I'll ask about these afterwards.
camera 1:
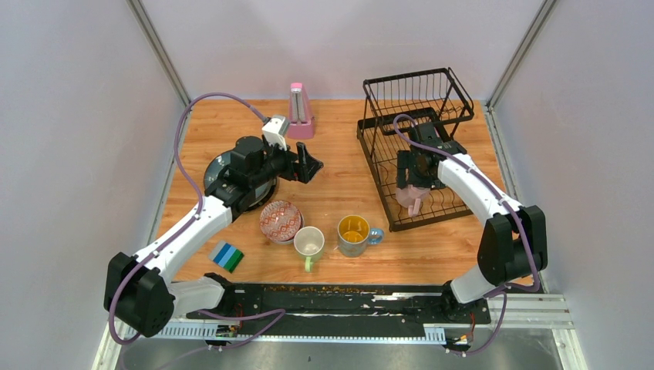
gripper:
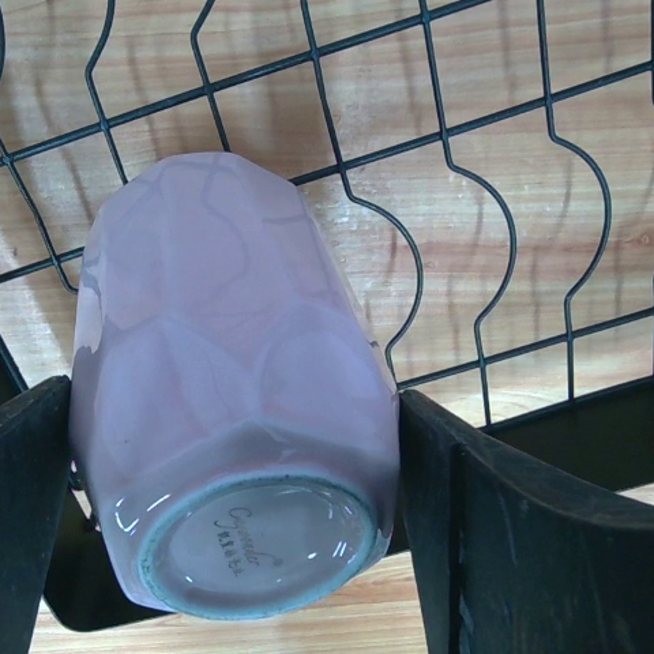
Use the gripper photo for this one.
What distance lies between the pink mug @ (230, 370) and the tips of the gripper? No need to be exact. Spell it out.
four centimetres
